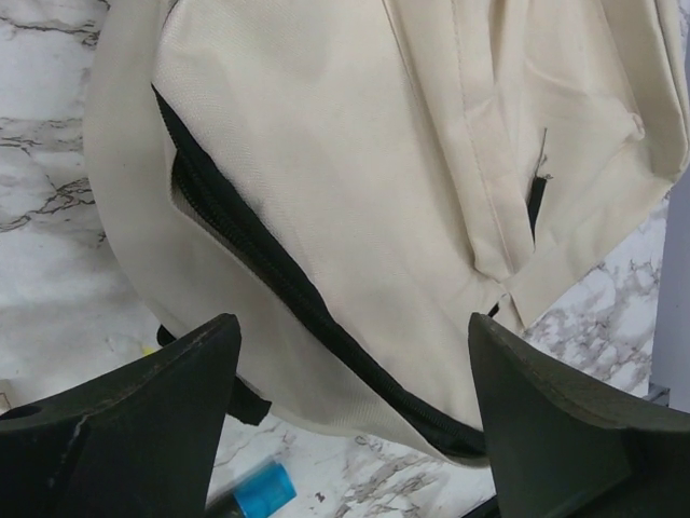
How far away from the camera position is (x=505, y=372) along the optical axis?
4.15 inches

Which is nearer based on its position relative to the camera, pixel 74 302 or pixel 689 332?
pixel 74 302

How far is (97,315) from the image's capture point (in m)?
0.23

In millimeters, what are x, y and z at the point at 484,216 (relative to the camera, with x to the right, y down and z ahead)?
(89, -27, 291)

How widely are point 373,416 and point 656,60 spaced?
32.0 centimetres

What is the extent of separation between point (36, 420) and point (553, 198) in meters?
0.34

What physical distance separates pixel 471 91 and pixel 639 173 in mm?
211

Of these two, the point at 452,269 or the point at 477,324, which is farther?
the point at 452,269

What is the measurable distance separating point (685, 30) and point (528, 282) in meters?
0.41

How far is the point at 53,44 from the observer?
205 mm

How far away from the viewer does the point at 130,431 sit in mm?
83

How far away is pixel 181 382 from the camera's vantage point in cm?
10.5

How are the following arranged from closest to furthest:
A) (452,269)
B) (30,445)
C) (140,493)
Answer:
(30,445) < (140,493) < (452,269)

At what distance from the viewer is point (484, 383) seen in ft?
0.41

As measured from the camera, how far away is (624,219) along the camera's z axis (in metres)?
0.38

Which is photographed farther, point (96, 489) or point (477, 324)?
point (477, 324)

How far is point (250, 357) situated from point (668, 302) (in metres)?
0.65

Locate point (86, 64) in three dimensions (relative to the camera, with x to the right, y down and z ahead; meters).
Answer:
(-0.113, -0.085, 0.212)

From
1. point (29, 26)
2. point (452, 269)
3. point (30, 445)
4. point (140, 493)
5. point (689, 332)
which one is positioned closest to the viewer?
point (30, 445)

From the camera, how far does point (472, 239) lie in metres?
0.30

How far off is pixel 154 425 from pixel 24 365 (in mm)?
165

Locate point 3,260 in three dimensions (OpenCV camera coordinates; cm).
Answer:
(-14.5, 0.1, 20.7)

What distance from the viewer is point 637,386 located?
59.2 cm
